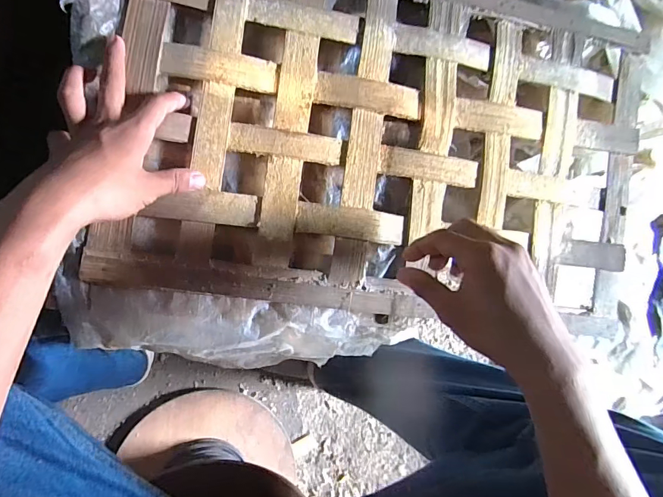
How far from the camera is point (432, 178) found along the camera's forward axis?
403mm

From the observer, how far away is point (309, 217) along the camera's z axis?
37.7 centimetres

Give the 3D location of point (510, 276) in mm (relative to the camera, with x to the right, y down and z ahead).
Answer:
(125, 18, 299)

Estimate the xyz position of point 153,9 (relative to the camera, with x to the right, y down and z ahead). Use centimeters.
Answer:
(-15.8, -21.3, 32.9)

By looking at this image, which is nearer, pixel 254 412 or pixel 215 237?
pixel 215 237

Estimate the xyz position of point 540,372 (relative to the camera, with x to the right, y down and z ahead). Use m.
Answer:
(0.136, 0.079, 0.286)

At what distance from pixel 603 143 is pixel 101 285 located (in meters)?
0.523

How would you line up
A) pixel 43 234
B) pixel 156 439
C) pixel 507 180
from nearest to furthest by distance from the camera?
1. pixel 43 234
2. pixel 507 180
3. pixel 156 439

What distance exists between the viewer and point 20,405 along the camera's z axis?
0.260 metres

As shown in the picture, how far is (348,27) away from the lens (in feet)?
1.218

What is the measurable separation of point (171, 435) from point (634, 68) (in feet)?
2.620

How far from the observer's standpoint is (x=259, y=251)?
37.5 centimetres

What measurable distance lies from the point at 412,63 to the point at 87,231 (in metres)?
0.344

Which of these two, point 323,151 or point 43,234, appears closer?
point 43,234

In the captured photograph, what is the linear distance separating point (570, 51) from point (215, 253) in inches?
16.70

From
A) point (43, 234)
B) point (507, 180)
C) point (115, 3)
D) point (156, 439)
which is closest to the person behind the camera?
point (43, 234)

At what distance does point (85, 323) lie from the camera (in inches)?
13.83

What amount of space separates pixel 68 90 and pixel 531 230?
0.450 m

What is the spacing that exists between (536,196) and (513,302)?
0.190 metres

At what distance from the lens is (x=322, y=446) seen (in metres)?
0.741

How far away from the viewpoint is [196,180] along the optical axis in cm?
34.1

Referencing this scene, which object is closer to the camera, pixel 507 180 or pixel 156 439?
pixel 507 180

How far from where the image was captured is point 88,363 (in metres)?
0.449
